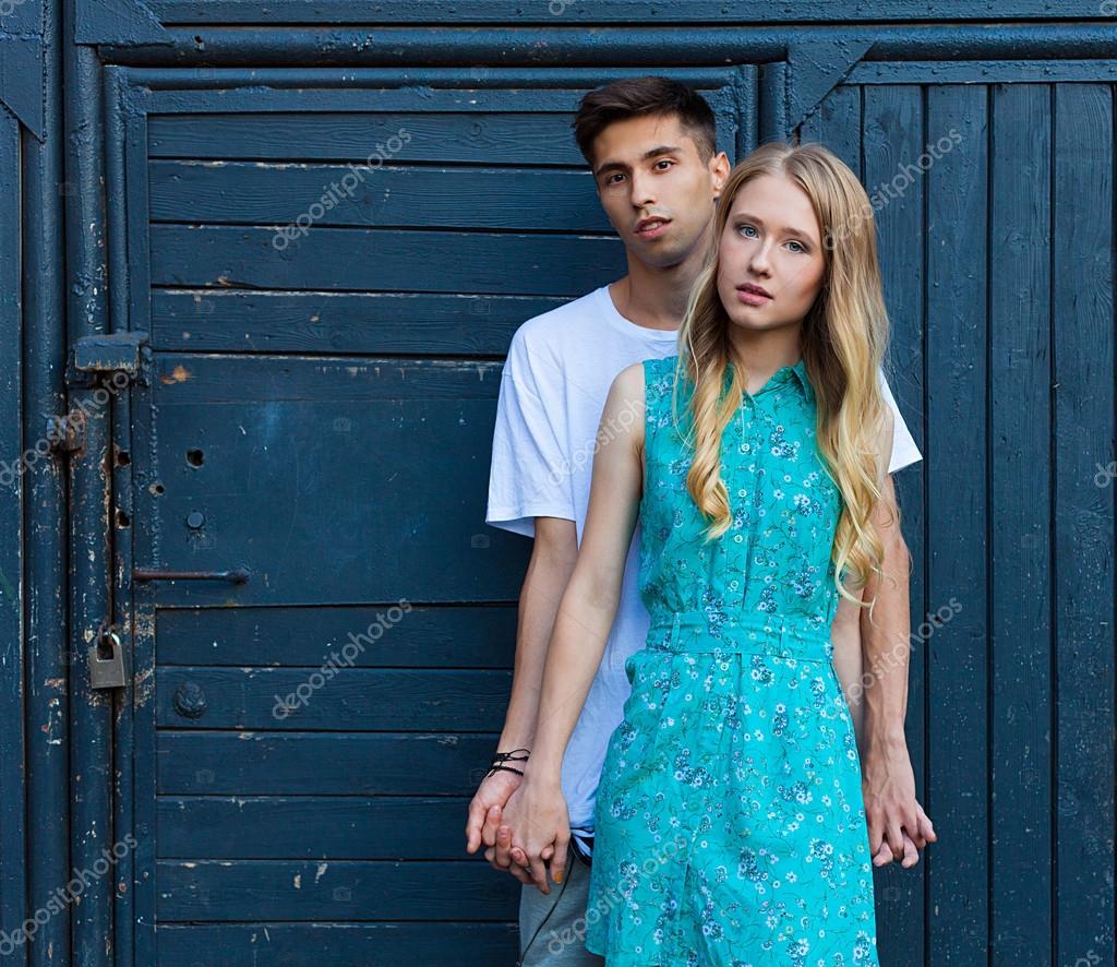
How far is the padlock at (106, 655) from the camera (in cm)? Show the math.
Endpoints: (103, 628), (108, 690)
True size: about 14.0 cm
Size in pixels = sqrt((108 - 103)^2 + (690 - 628)^2) = 62 px
Focal length: about 1230 px
Depth = focal length * true size / size in pixels = 1230 * 14.0 / 62 = 277.7 cm
